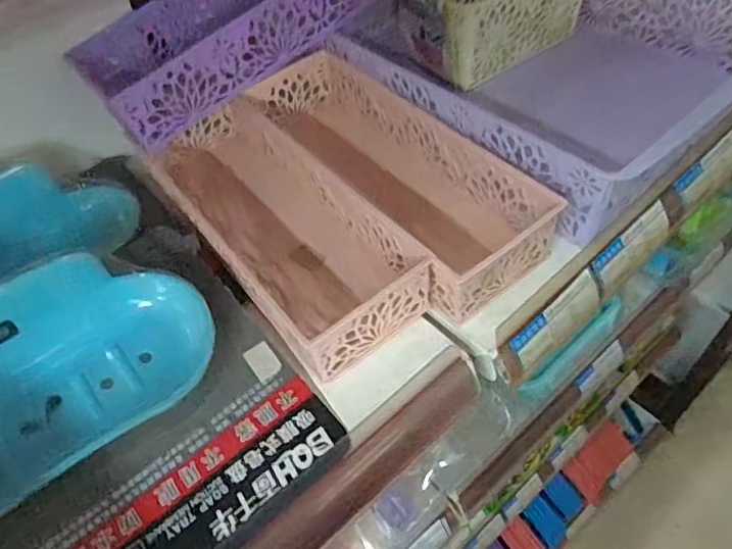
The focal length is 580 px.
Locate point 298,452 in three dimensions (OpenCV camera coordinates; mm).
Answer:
(-37, 97, 316)

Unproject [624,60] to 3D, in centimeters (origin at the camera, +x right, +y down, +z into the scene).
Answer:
(23.5, -19.5, 52.5)

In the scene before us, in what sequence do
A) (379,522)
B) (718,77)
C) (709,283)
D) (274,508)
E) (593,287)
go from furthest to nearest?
(709,283), (379,522), (718,77), (593,287), (274,508)

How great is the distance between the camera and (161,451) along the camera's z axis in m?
0.322

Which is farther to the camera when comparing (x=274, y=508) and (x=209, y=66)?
(x=209, y=66)

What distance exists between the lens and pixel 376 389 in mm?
341

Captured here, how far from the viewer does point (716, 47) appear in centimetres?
46.5

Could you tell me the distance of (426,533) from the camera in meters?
0.563

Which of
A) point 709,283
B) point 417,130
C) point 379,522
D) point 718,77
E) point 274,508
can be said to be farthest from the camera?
point 709,283

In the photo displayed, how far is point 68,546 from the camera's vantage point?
294 mm

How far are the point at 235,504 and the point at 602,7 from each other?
0.505m

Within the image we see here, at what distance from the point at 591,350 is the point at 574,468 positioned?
0.512 metres

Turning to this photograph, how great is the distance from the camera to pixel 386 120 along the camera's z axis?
451mm

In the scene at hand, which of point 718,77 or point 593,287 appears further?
point 718,77

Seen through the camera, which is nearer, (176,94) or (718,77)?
(176,94)

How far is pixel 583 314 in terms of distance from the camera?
377 mm

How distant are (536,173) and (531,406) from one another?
320 mm

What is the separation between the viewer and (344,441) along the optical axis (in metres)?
0.321

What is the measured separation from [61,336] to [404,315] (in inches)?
8.14

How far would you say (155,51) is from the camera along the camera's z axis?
0.453 meters

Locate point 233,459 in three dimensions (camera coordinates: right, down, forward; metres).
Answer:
(-0.073, 0.101, 0.316)

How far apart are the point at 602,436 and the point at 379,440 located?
0.899 m

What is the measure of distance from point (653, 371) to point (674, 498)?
32.3cm
